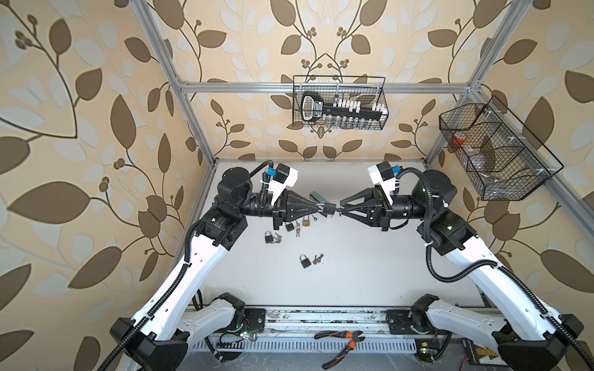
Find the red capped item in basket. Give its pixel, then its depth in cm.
(458, 138), 89.8 cm
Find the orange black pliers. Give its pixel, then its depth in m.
(354, 336), 0.714 m
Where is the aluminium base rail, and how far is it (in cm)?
(359, 323), 76.1 cm
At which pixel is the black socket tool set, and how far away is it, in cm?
(313, 107), 85.8 cm
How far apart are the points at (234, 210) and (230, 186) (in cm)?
6.3
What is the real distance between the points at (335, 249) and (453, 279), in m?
0.47
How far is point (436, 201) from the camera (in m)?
0.45
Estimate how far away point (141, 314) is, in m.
0.39
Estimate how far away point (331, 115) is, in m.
0.88
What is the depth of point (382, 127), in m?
0.90
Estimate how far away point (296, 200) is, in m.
0.53
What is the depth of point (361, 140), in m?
1.17
